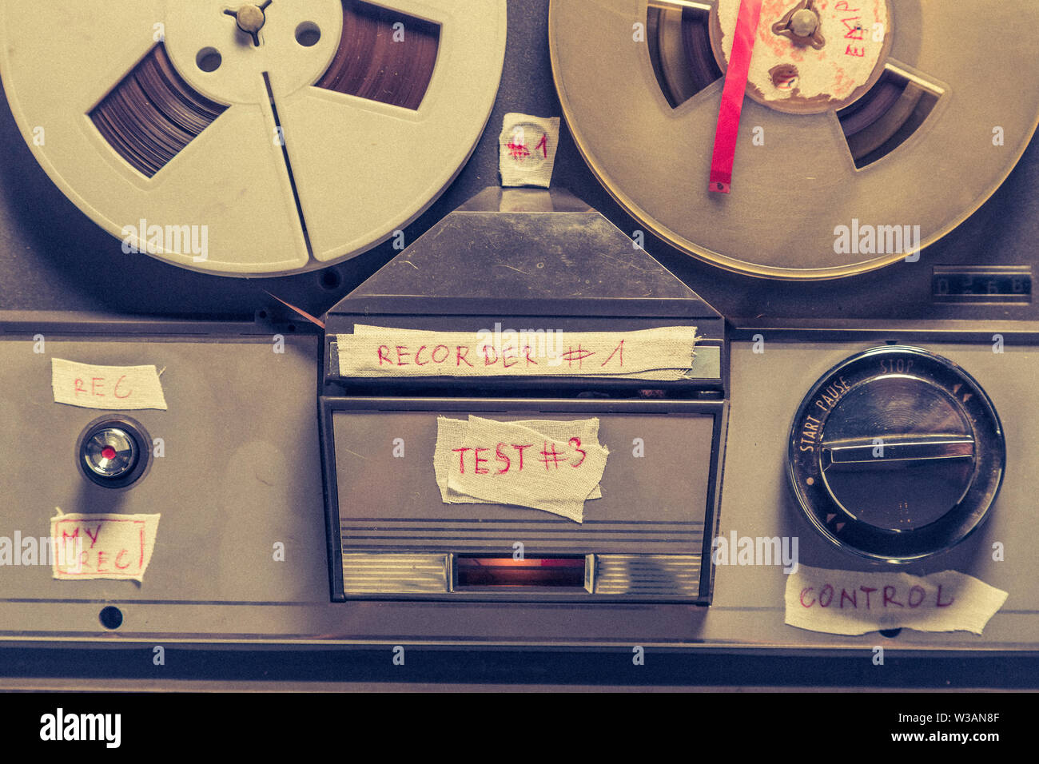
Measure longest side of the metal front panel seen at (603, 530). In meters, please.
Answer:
About 0.106 meters
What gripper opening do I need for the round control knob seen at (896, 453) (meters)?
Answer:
About 0.062 meters
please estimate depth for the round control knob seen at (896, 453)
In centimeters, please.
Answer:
About 27.4 centimeters
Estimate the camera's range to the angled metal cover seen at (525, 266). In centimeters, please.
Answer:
About 26.9 centimeters
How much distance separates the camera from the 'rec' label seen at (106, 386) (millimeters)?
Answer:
About 300 millimeters
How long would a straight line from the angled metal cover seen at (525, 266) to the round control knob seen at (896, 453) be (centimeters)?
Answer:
About 11.7 centimeters
